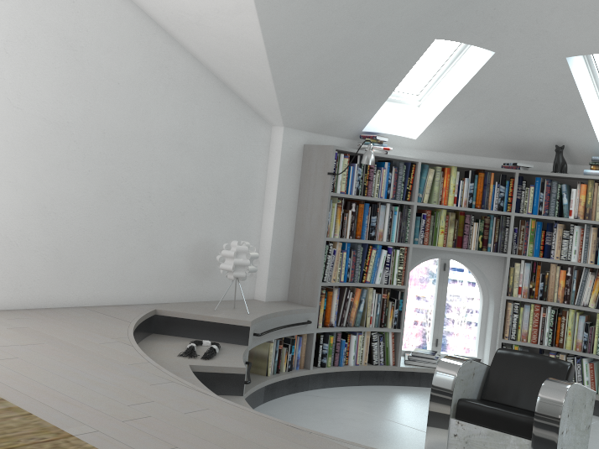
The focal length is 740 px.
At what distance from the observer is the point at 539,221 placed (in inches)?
274

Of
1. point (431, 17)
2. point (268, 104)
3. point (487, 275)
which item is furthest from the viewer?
point (487, 275)

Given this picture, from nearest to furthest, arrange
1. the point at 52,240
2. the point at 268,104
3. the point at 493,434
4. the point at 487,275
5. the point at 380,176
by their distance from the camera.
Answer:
1. the point at 493,434
2. the point at 52,240
3. the point at 268,104
4. the point at 380,176
5. the point at 487,275

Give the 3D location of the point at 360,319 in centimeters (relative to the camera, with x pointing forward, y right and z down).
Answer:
(661, 54, 83)

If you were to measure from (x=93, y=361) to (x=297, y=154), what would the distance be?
10.4 ft

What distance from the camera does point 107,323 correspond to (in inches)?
181

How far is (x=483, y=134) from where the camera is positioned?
6.81m

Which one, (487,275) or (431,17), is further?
(487,275)

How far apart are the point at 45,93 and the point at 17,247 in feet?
3.25

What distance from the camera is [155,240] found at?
18.1ft

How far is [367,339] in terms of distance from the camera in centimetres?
664

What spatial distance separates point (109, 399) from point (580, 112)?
4.82 meters

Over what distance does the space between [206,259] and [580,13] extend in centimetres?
340

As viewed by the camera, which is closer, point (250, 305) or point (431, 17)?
point (431, 17)

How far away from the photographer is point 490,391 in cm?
497

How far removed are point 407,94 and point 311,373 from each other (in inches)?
104

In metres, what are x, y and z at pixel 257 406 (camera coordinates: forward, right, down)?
(5.64, -0.31, 1.36)

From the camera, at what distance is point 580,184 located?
6566 millimetres

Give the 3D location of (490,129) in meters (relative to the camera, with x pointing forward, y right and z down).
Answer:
(6.74, 1.75, -0.87)

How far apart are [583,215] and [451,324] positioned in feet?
59.8

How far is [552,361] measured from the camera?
4.92 meters

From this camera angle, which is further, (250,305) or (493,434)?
(250,305)

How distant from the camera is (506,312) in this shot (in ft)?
22.5
